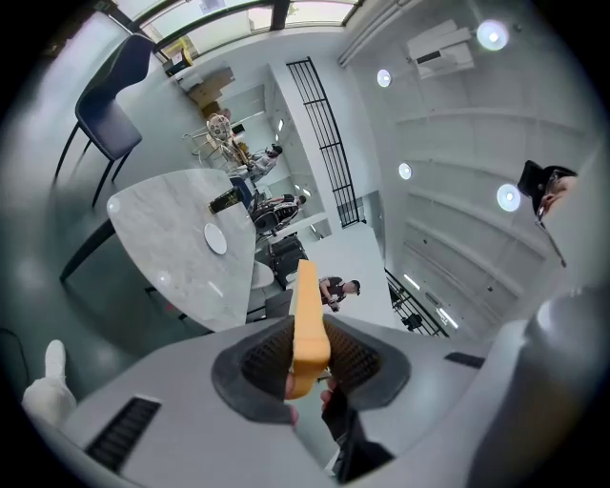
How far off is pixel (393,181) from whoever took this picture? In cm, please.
It's 474.0 cm away.

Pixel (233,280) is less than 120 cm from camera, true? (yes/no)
yes

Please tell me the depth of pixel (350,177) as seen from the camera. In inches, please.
About 180.7 in from the camera.

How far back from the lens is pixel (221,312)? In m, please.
I'd estimate 0.439 m.

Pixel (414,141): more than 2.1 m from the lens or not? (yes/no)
yes

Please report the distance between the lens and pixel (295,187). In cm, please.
Roughly 657.5 cm from the viewpoint.

